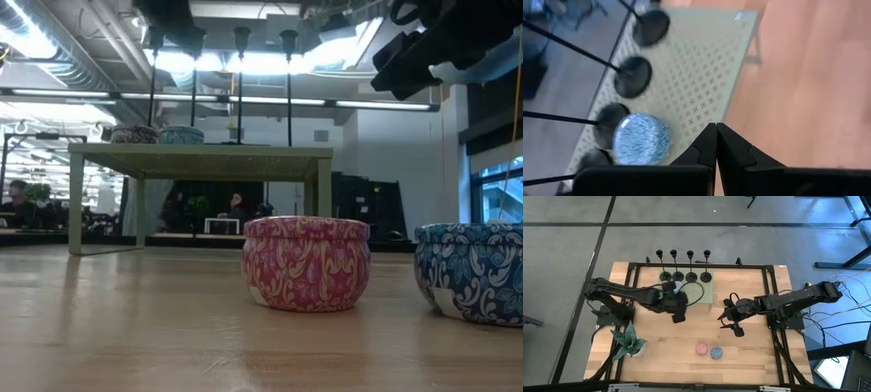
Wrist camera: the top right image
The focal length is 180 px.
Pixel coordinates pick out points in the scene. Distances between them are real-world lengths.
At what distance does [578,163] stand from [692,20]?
271mm

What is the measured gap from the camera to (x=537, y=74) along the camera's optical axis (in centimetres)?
217.2

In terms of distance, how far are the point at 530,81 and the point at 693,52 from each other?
278.8 centimetres

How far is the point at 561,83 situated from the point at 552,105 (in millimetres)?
264

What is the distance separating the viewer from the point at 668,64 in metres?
0.25

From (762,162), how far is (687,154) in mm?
27

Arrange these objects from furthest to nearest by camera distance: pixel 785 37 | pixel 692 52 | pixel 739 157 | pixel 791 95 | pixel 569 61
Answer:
pixel 569 61
pixel 785 37
pixel 791 95
pixel 692 52
pixel 739 157

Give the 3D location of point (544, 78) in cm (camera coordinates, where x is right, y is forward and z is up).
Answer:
(-192.8, 217.7, 26.3)

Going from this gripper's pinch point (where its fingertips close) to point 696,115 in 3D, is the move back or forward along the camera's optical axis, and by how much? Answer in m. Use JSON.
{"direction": "forward", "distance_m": 0.108}

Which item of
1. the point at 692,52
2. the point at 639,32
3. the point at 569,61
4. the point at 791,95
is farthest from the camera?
the point at 569,61

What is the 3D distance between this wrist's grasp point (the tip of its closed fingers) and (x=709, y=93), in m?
0.11

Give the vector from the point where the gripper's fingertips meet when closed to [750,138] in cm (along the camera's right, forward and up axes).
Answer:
(8.4, 20.9, -5.1)

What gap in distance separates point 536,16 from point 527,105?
1228 mm

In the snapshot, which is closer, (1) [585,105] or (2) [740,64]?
(2) [740,64]

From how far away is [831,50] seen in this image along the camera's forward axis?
0.994 ft

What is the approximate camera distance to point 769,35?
1.152 ft

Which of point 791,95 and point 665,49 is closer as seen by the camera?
point 665,49

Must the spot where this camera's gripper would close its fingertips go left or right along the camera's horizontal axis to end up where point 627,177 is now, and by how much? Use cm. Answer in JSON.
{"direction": "left", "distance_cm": 2.4}

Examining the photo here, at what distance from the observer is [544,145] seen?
186.6cm

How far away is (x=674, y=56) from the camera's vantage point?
0.825 feet

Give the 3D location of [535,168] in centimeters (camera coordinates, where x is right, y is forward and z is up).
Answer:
(-171.9, 183.6, -71.7)

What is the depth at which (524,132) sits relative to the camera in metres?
2.06

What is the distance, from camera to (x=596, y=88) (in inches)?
70.24

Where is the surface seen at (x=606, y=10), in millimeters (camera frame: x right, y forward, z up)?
(-1084, 2050, 1054)

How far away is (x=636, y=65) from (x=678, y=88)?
7.7cm

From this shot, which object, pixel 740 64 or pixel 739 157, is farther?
pixel 740 64

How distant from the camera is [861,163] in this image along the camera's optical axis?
0.831 ft
